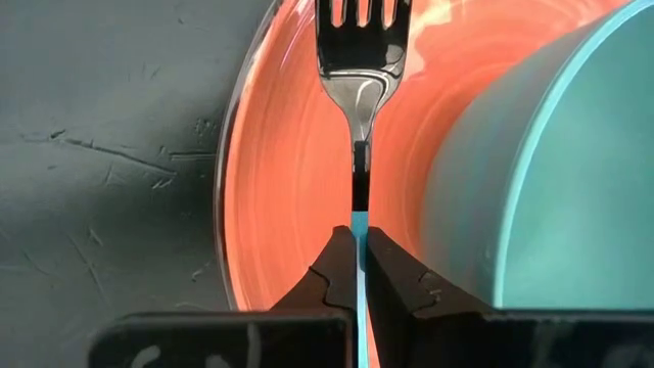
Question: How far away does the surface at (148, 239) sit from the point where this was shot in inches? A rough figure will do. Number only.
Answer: 5

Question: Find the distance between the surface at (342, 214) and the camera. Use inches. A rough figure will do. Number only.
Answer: 6

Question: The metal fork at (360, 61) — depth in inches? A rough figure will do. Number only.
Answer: 3

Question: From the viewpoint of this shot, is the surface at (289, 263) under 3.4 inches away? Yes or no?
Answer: No

